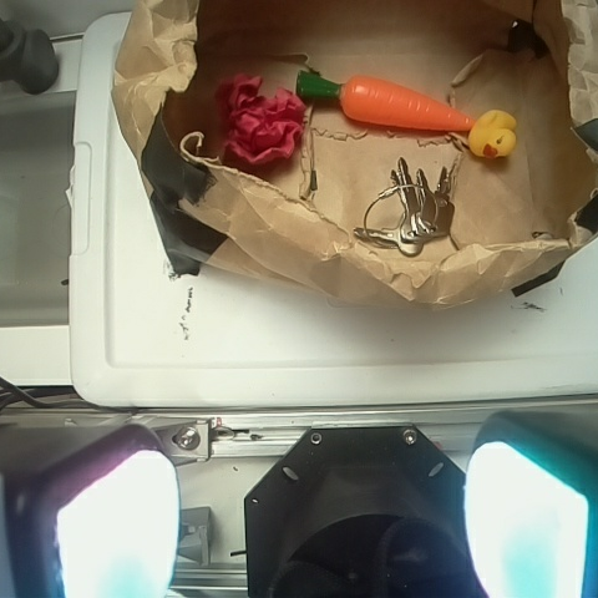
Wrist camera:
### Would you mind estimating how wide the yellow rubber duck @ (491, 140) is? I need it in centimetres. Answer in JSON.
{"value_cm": 2.8}

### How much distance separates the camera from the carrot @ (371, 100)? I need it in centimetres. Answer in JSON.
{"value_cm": 26.7}

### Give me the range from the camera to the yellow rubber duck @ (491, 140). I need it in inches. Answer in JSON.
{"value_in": 10.2}

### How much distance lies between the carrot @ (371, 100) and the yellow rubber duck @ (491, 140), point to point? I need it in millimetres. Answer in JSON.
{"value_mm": 82}

